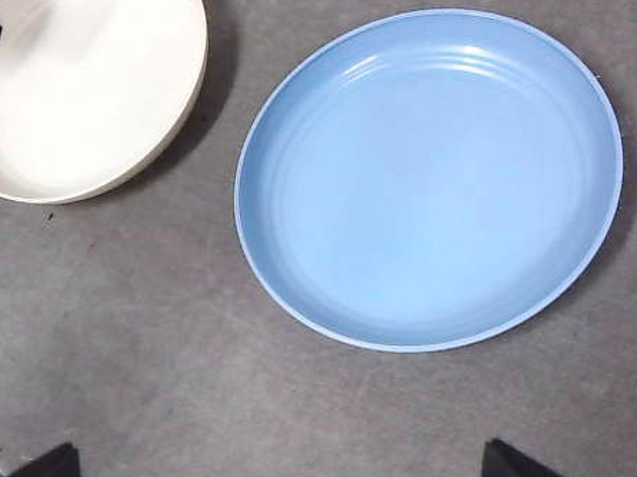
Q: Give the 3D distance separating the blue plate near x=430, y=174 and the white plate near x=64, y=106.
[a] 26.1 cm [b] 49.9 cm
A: a
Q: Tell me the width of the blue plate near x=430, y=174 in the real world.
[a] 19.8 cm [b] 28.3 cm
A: a
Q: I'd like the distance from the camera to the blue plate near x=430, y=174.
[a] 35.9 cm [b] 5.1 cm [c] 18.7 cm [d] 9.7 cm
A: a
